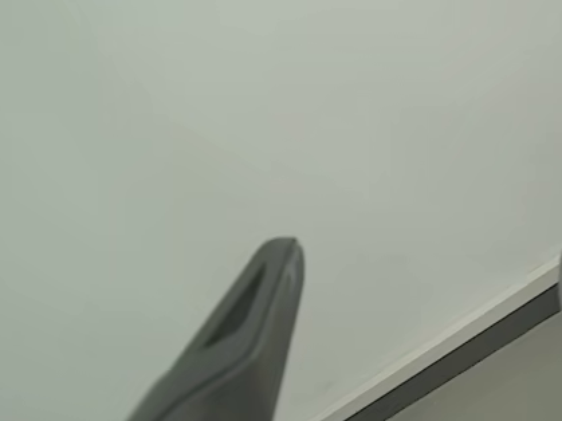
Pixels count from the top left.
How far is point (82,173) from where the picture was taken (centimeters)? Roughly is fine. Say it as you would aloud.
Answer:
Seventy-six centimetres.
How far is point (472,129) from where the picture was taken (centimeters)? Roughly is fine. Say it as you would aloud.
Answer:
Sixty-six centimetres.
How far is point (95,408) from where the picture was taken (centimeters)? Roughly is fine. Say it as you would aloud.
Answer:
Ninety-five centimetres.
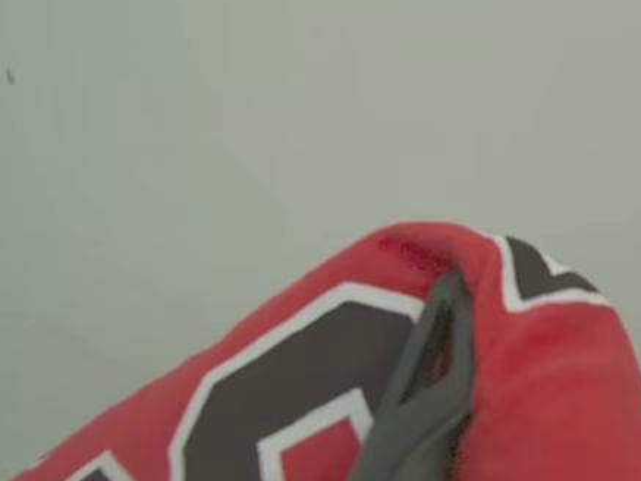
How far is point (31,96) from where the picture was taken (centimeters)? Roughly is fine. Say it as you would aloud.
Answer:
Forty-six centimetres.
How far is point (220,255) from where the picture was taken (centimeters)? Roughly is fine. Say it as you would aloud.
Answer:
Forty-eight centimetres.
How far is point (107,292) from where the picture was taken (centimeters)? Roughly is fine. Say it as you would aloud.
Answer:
Forty-nine centimetres.
